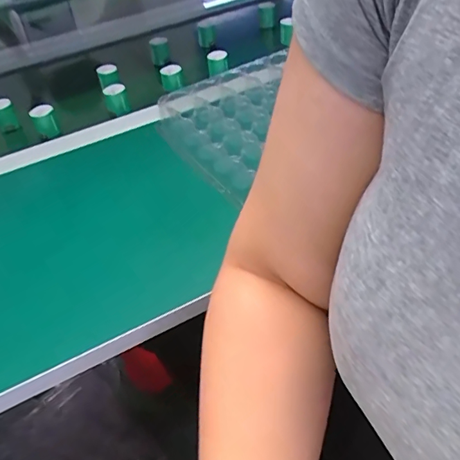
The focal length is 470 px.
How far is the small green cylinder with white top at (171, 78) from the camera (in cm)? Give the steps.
Opposite edges: (171, 63), (171, 91)
True span ≈ 4.0 cm
Span in the image = 91 − 63 = 28 px
Depth = focal length × true span ÷ span in the image = 470 × 4.0 ÷ 28 = 67.1 cm
